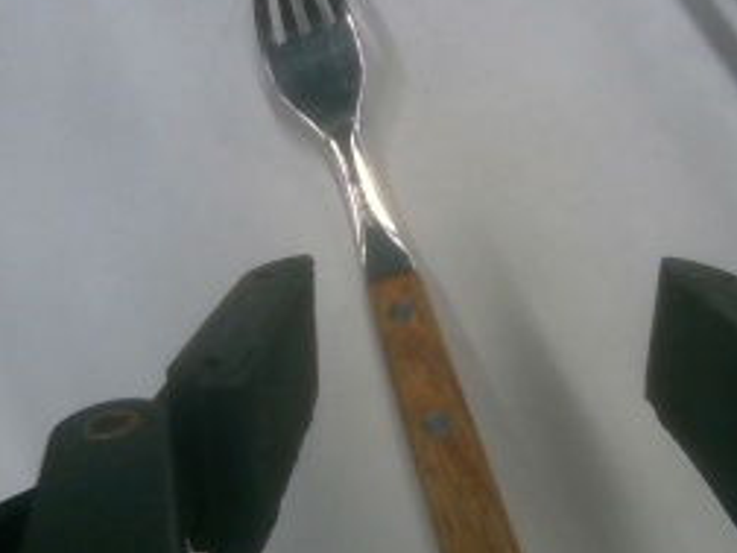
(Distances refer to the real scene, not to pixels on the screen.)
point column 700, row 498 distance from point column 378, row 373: 7.8 cm
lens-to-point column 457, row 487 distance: 12.8 cm
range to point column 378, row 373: 15.4 cm
